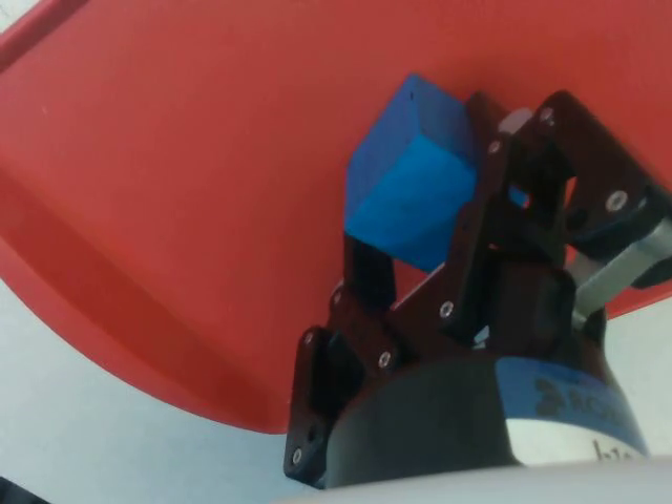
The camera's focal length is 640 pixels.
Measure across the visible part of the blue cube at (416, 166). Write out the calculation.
Physical span ≈ 6.4 cm
Edge pixels: (380, 249), (449, 95)
Apparent span = √((449 − 380)² + (249 − 95)²) = 169 px
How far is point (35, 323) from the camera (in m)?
0.36
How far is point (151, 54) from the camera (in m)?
0.25
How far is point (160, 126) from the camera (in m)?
0.27
